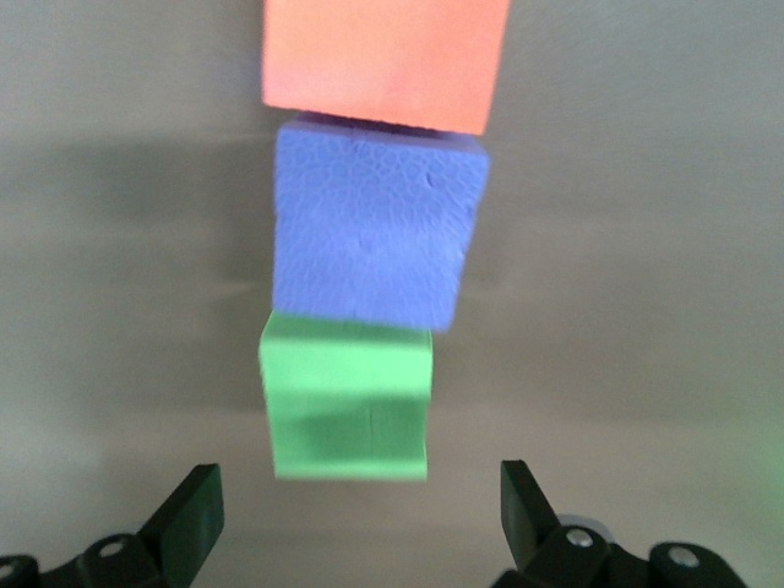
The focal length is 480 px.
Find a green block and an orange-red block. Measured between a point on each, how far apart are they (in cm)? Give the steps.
Green block: at (347, 385), depth ≈ 15.4 cm
Orange-red block: at (401, 61), depth ≈ 11.4 cm
Difference across the image ≈ 8.7 cm
Depth difference = 15.4 − 11.4 = 4.0 cm
Total distance = √(difference across the image² + depth difference²) = √(8.7² + 4.0²) = 9.6 cm
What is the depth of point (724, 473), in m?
0.271
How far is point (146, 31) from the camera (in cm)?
16.5
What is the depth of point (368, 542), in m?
0.292
